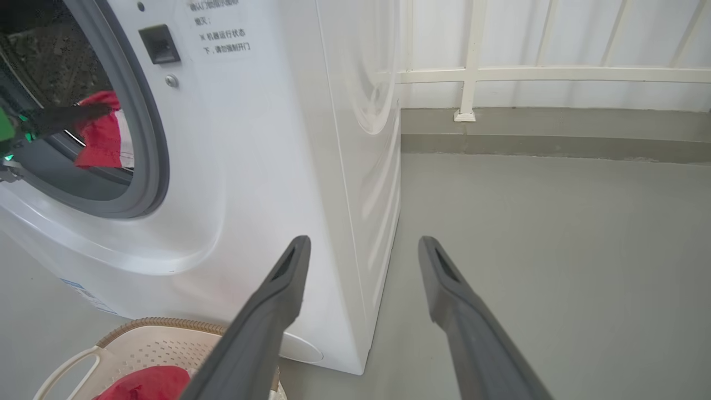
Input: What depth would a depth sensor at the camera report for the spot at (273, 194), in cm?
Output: 18.8 cm
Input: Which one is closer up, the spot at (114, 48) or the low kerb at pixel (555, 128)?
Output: The spot at (114, 48)
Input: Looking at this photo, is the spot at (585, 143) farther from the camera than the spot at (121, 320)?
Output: Yes
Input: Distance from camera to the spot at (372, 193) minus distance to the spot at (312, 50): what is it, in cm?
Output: 18.5 cm
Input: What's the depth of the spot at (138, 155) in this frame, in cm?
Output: 22.7 cm
